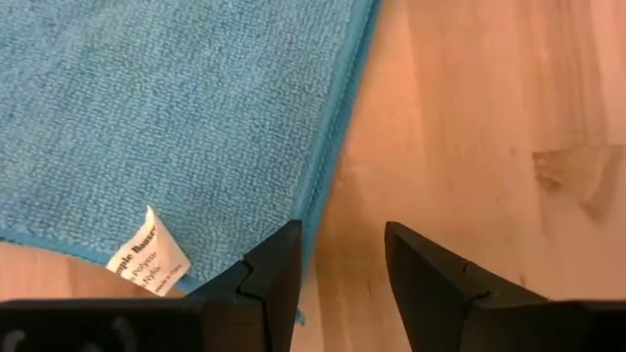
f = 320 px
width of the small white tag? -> Around 2.1 centimeters.
